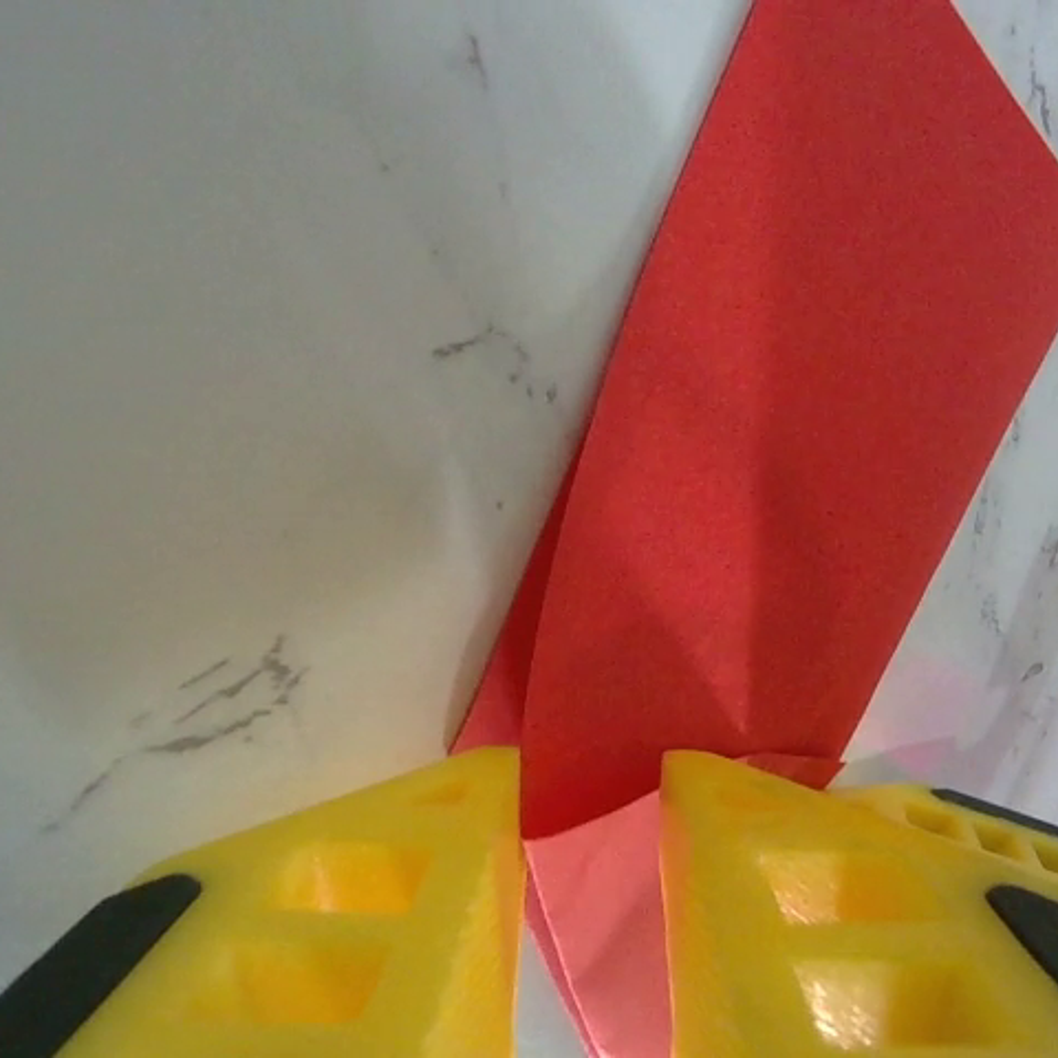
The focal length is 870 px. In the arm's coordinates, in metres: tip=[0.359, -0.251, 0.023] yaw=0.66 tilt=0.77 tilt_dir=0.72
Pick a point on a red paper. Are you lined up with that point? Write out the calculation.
Red paper: pixel (876, 247)
Where the gripper would land if lowered vertically: (541, 753)
Error right in the picture ~ 0.057 m
Error up in the picture ~ 0.051 m
Picture right, in the arm's axes = (cos(yaw), sin(yaw)) = (cos(0.66), sin(0.66)) = (0.790, 0.613)
Picture up, in the arm's axes = (-sin(yaw), cos(yaw)) = (-0.613, 0.790)
Move = error right * picture right + error up * picture up = 0.057 * (0.790, 0.613) + 0.051 * (-0.613, 0.790) = (0.014, 0.075) m
Target = tip + move = (0.359, -0.251) + (0.014, 0.075) = (0.373, -0.176) m
Distance to move = sqrt(0.014**2 + 0.075**2) = 0.076 m
Lined up (within 0.02 m)? 0.076 >= 0.02, so no
